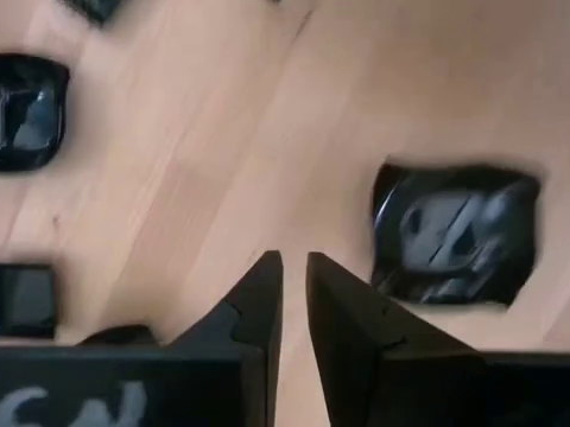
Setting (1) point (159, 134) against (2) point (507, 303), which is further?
(1) point (159, 134)

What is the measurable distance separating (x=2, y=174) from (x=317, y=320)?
28.0 cm

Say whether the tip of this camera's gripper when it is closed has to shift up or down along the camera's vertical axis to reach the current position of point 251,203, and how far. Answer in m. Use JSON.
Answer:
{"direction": "up", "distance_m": 0.025}

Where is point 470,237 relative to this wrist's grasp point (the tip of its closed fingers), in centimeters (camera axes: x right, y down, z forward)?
(10.0, -0.4, 11.1)

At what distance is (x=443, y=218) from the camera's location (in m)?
0.223

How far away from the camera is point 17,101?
0.258 metres

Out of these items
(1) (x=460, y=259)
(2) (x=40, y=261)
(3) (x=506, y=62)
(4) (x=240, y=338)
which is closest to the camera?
(4) (x=240, y=338)

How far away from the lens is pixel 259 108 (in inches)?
10.39

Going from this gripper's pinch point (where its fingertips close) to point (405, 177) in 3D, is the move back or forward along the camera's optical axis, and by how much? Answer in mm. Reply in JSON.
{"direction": "forward", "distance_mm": 115}

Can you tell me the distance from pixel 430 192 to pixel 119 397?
0.705 ft

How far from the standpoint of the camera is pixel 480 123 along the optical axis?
0.845 ft

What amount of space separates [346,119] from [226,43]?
97mm

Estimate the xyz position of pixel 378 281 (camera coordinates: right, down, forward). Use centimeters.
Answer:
(5.6, 4.1, 23.8)

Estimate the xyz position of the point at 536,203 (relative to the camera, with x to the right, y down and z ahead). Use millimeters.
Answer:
(137, -6, 220)

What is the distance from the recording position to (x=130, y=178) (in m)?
0.273

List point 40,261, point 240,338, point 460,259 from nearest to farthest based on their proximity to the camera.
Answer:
1. point 240,338
2. point 460,259
3. point 40,261

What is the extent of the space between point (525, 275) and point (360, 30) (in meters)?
0.180

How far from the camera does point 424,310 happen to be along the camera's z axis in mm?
270

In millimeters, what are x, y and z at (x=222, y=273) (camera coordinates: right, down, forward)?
(-45, 43, 276)

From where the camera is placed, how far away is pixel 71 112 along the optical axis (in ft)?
0.890

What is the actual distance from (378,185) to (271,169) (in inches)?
2.94

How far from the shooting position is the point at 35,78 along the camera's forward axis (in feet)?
0.829

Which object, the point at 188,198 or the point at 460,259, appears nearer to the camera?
the point at 460,259

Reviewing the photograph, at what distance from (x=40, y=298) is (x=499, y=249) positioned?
302 mm

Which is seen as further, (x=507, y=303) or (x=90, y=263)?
(x=90, y=263)

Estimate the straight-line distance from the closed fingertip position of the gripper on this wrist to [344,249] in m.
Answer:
0.165

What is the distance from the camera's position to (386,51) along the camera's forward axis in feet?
0.840
